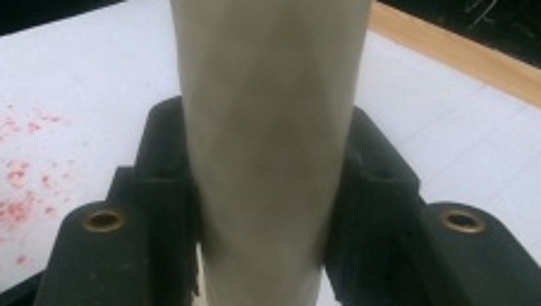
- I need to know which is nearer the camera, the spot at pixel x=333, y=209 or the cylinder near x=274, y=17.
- The cylinder near x=274, y=17
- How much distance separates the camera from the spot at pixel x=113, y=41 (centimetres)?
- Roughly 39.8 cm
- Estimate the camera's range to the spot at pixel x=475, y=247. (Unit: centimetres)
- Roughly 6.9 cm
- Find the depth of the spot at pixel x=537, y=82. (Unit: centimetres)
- Roughly 45.1 cm
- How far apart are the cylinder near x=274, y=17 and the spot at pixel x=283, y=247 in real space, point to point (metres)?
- Roughly 0.039 m
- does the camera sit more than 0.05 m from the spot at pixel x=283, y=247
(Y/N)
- Y
